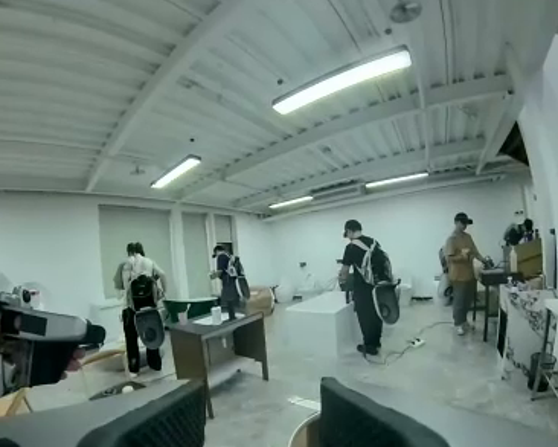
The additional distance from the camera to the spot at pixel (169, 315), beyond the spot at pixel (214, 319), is 228 centimetres.
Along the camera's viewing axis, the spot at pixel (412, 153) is 392 centimetres out.
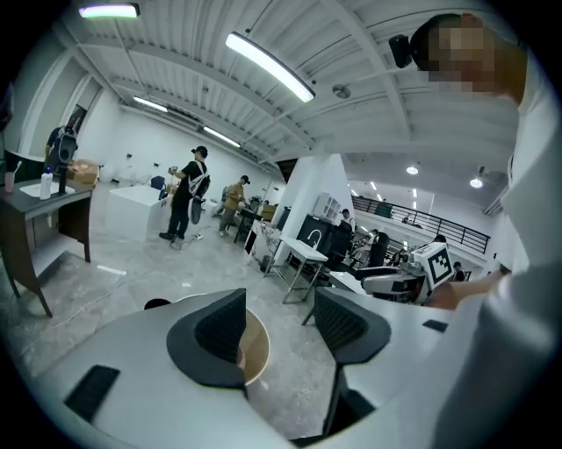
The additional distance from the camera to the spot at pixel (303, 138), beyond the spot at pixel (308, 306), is 67 centimetres.
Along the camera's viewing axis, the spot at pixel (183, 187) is 183 centimetres out.
